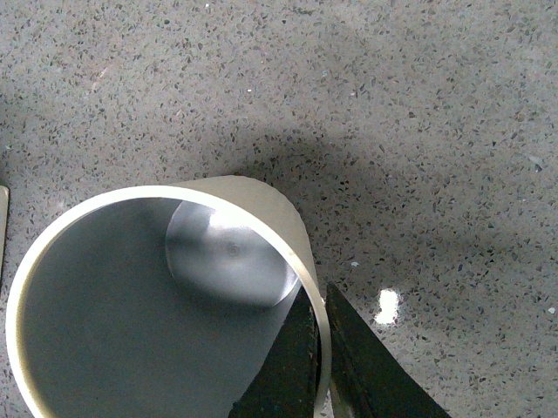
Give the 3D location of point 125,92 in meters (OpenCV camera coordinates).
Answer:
(-0.086, -0.068, 0.194)

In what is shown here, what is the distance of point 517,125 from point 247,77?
0.442 ft

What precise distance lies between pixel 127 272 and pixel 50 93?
140 millimetres

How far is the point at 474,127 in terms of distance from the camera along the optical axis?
0.166 m

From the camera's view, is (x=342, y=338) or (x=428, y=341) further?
(x=428, y=341)

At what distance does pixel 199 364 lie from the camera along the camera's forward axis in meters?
0.126

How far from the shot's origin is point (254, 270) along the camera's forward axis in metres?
0.177

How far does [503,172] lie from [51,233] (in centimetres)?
18.2

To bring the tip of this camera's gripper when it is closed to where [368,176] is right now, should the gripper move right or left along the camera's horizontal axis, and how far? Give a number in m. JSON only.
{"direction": "right", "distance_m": 0.037}

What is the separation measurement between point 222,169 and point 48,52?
128mm

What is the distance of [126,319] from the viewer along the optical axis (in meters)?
0.121

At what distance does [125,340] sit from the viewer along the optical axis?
114mm

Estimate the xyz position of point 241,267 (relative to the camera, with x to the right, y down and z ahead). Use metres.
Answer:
(-0.019, 0.028, 0.176)

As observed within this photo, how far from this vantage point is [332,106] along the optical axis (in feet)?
0.578

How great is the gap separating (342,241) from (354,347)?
10.7cm

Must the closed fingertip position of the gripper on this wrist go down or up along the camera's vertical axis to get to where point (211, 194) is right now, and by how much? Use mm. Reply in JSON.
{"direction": "up", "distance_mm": 27}

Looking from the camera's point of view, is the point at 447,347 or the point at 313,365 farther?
the point at 447,347

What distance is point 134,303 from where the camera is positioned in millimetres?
129

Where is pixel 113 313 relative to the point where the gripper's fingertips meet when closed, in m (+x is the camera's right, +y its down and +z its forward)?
(-0.064, 0.011, 0.016)

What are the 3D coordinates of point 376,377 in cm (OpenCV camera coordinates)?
(1.8, 3.1, 6.5)

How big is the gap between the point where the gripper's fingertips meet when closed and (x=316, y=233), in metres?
0.081

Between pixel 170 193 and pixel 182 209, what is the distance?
0.098 metres

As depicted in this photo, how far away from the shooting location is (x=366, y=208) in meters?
0.175

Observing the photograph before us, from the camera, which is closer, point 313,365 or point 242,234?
point 313,365

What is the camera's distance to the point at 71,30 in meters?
0.199
